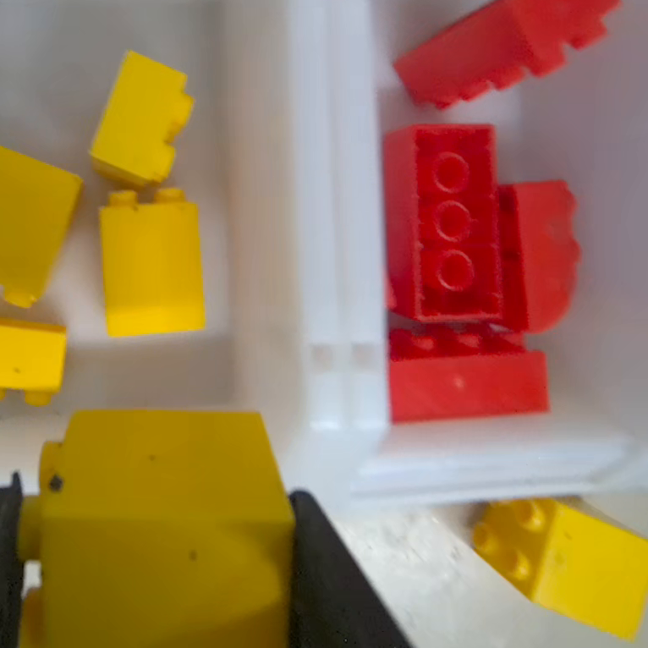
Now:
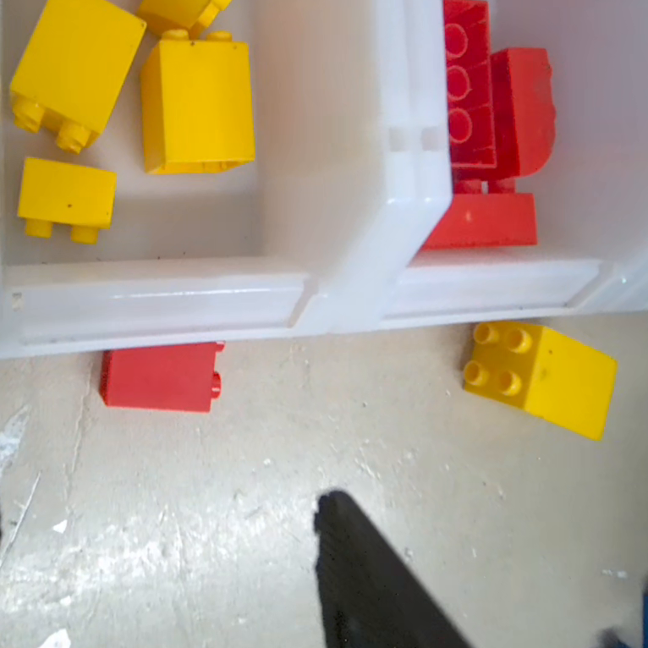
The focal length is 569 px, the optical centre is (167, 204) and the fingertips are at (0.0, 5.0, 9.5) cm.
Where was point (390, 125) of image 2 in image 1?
[314, 342]
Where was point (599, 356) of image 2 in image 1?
[634, 541]
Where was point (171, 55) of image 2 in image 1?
[111, 222]
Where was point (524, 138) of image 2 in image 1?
[534, 290]
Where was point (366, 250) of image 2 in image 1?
[303, 461]
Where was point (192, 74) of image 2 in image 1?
[135, 241]
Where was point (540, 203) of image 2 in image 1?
[556, 361]
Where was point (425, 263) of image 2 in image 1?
[397, 448]
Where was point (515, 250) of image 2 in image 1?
[519, 422]
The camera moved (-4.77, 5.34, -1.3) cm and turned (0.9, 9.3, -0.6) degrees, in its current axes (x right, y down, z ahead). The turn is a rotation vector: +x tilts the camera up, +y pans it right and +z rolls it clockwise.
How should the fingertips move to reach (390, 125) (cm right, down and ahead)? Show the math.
Same point in image 1: (314, 342)
Lens distortion: small
Without the rotation = (314, 342) rotated by (-0.9, -9.3, 0.6) degrees = (218, 349)
Disparity in y = 349 - 125 = 224 px
Pixels from centre = 349 - 204 = 145 px
Depth = (focal length * move down - pixels from centre * move ahead) / disparity = (569 * 5.34 - 145 * (-1.3)) / 224 = (3038.46 - (-188.5)) / 224 = 3226.96 / 224 = 14.4 cm
Right of the camera = (x - centre x) * depth / focal length = (390 - 167) * 14.4 / 569 = 5.6 cm
Down from the camera = (y - centre y) * depth / focal length = (125 - 204) * 14.4 / 569 = -2.0 cm
From the fingertips = (right, down, depth) - fingertips = (5.6, -2.0, 14.4) - (0.0, 5.0, 9.5) = (5.6, -7.0, 4.9) cm
Between the fingers? no
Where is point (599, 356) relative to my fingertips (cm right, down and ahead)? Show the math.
Same point in image 1: (634, 541)
Lens distortion: small
Without the rotation = (634, 541) rotated by (-0.9, -9.3, 0.6) degrees = (497, 520)
Disparity in y = 520 - 356 = 164 px
Pixels from centre = 520 - 204 = 316 px
Depth = (focal length * move down - pixels from centre * move ahead) / disparity = (569 * 5.34 - 316 * (-1.3)) / 164 = (3038.46 - (-410.8)) / 164 = 3449.26 / 164 = 21.0 cm
Right of the camera: about 16.0 cm
Down from the camera: about 5.3 cm
From the fingertips = (right, down, depth) - fingertips = (16.0, 5.3, 21.0) - (0.0, 5.0, 9.5) = (16.0, 0.3, 11.5) cm
Between the fingers? no
